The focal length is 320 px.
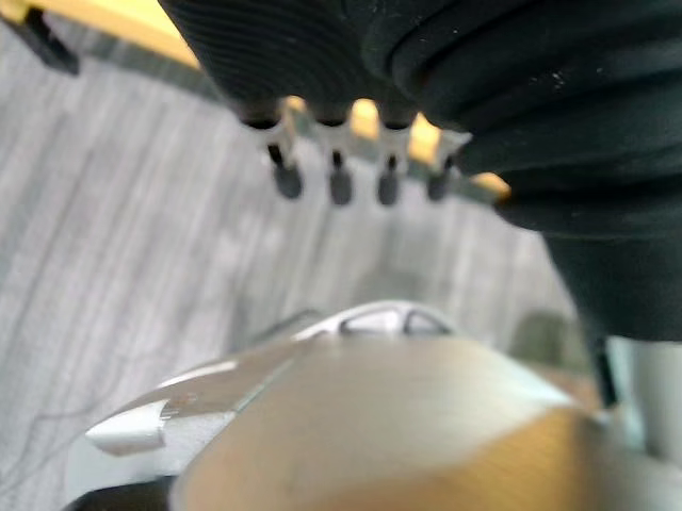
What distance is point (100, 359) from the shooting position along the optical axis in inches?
18.41

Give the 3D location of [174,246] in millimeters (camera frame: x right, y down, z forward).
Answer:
(-276, -28, 504)

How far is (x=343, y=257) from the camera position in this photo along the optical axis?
0.555 meters

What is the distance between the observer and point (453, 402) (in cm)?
13.1

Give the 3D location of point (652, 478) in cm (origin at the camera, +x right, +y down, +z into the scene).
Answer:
(9.8, 7.0, 10.4)

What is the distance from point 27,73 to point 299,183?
0.642 metres

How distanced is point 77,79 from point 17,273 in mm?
311

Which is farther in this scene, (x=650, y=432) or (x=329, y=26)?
(x=650, y=432)

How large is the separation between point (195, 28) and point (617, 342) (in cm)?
12.7

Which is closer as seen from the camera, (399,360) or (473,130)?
(473,130)

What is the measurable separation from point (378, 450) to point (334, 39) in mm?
121

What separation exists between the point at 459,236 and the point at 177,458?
0.563 metres

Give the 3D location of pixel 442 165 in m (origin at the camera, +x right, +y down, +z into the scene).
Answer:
(0.042, -0.045, 0.148)

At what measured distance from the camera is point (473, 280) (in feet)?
1.963

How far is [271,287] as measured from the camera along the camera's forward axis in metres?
0.525

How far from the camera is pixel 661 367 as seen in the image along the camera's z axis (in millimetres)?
81

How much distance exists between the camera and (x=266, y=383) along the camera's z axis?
0.151 meters

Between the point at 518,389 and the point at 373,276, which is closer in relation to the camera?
the point at 518,389

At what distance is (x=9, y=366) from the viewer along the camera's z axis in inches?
17.54

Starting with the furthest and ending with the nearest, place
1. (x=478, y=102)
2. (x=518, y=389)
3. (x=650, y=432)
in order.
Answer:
(x=518, y=389), (x=650, y=432), (x=478, y=102)

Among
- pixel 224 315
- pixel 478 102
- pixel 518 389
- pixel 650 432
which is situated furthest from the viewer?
pixel 224 315

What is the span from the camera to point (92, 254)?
1.580ft
